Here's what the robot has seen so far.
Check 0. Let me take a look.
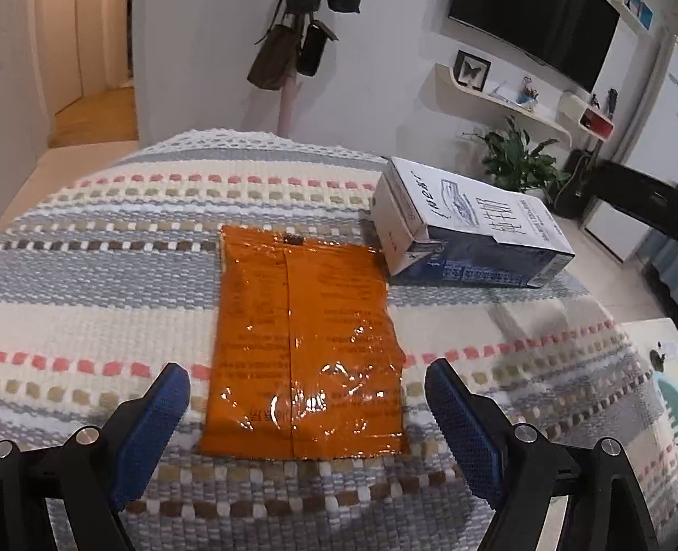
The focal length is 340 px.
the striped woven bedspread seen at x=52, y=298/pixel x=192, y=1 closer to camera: the striped woven bedspread seen at x=52, y=298
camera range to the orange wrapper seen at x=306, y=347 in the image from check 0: 131mm
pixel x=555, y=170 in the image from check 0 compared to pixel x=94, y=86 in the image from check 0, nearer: pixel x=555, y=170 in the image from check 0
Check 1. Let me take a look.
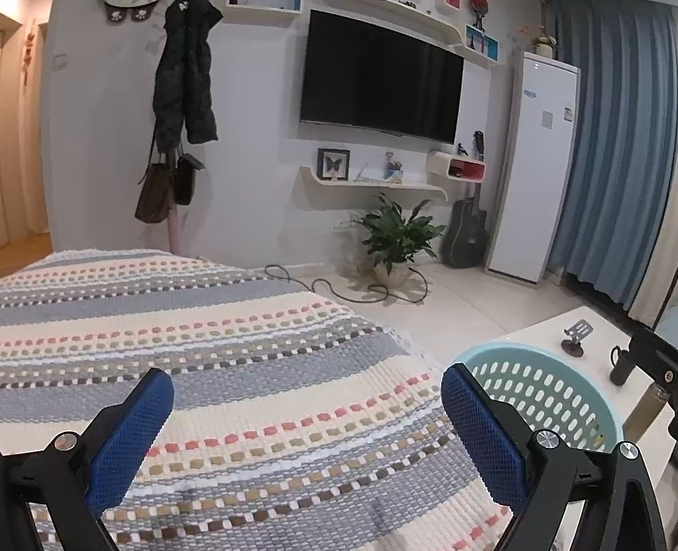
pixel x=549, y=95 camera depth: 1795mm
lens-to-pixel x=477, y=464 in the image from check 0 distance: 72mm
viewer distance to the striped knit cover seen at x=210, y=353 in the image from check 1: 251mm
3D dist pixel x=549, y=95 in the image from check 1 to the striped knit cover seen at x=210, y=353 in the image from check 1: 2612mm
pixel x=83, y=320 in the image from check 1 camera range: 244mm
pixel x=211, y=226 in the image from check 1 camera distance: 1661mm
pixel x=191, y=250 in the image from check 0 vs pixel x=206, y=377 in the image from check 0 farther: pixel x=191, y=250 in the image from check 0
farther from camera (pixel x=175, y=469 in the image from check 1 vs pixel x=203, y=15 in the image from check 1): pixel x=203, y=15 in the image from check 1
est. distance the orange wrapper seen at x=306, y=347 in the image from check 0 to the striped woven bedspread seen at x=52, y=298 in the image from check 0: 128mm
